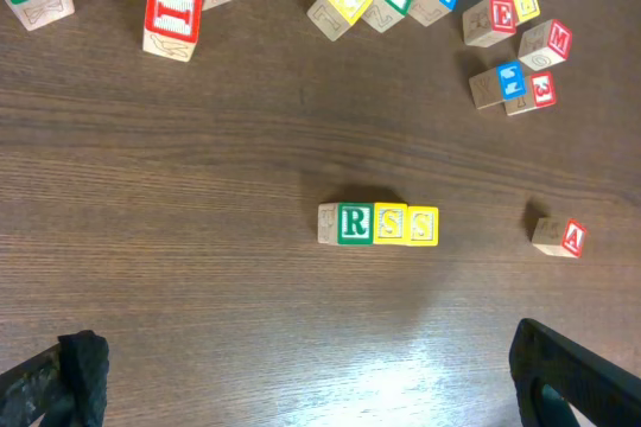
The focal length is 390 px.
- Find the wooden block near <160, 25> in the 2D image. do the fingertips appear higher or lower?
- Lower
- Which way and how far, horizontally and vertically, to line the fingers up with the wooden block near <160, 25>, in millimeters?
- Left: 80 mm, then up: 73 mm
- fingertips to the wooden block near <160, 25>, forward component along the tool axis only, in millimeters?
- Around 180 mm
